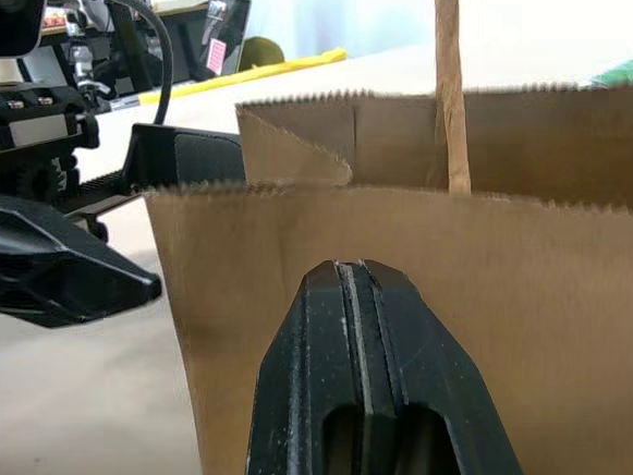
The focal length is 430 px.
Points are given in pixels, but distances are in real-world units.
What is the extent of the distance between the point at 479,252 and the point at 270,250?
44 mm

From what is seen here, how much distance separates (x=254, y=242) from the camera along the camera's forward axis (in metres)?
0.10

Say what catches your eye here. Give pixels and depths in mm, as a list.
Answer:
- paper [531,287]: 87 mm

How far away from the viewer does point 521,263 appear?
0.283 feet

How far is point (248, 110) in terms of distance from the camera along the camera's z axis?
12.7cm

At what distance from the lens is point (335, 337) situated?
6.4cm

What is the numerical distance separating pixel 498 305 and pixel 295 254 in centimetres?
4.4

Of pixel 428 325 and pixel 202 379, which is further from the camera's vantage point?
pixel 202 379

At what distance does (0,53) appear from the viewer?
0.378 ft

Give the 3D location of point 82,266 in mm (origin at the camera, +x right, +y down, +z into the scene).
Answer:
(-46, 6, 82)

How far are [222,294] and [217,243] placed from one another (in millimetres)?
12

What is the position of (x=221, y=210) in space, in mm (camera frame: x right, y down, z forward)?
(-21, -6, 92)

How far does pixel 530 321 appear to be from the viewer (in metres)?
0.09

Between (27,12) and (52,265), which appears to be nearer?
(52,265)

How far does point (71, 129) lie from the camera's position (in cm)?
13.6

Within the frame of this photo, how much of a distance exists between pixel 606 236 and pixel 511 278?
1.8 cm

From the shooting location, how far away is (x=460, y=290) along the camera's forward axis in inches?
3.53
